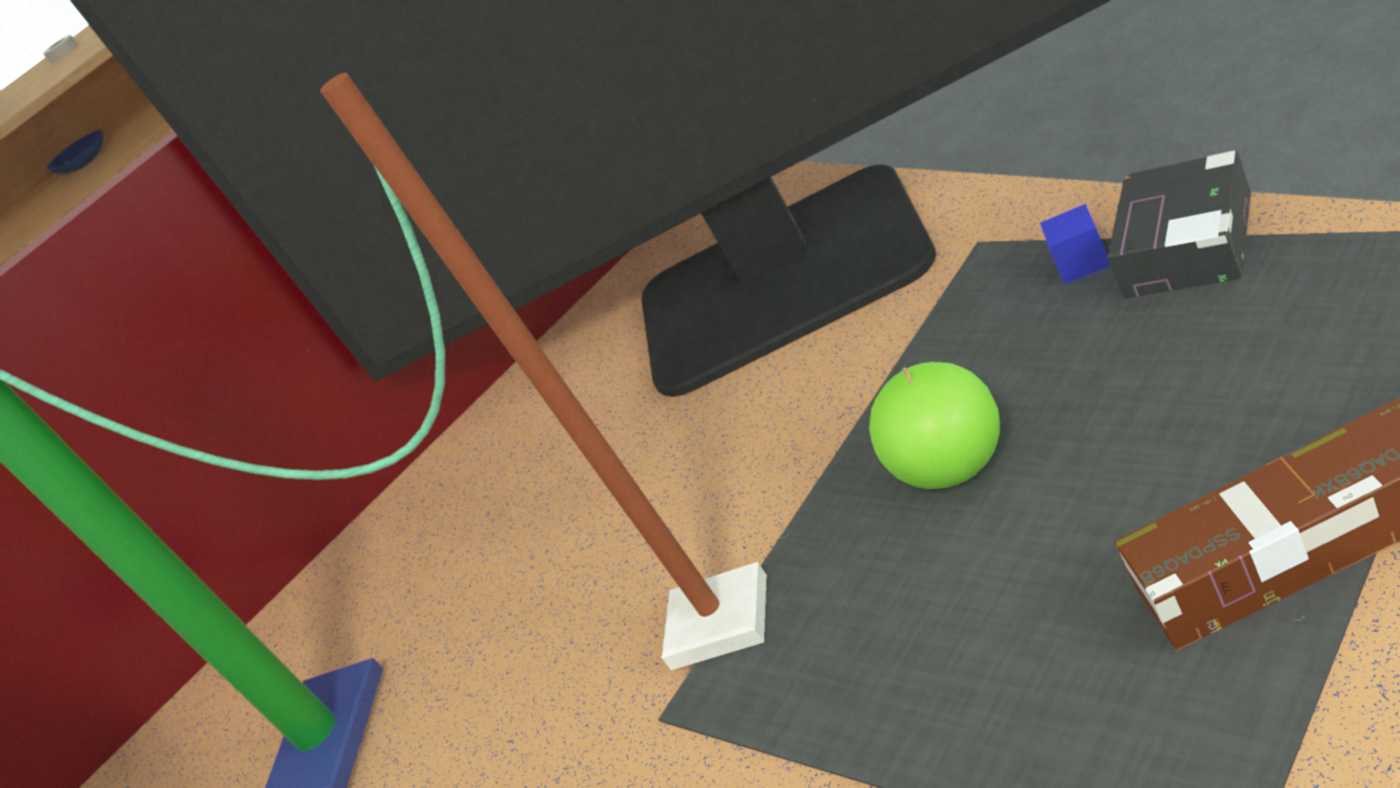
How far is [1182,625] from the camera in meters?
0.65

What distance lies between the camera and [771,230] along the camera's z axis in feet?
3.45

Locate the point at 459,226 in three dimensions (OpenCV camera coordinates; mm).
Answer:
(-169, -117, 1013)

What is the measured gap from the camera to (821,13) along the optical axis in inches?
37.62

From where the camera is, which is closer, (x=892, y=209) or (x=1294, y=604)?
(x=1294, y=604)

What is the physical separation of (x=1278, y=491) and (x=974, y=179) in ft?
1.47

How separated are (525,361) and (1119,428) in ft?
1.06

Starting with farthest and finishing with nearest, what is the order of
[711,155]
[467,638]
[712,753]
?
[711,155] > [467,638] > [712,753]

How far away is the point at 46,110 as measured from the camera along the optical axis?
2451mm

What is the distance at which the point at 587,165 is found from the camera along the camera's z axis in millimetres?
998

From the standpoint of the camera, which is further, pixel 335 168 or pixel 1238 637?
pixel 335 168

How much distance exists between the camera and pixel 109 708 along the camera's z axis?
101.5 centimetres

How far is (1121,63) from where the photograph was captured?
2341 mm

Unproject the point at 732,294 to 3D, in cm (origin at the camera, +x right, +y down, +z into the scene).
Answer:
(2.4, -7.4, 106.8)

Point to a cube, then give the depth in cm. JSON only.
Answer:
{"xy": [1075, 244], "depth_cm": 88.1}

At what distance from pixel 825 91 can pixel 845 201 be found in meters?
0.12

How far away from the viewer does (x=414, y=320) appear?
1.05 meters

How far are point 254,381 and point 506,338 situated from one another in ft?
1.36
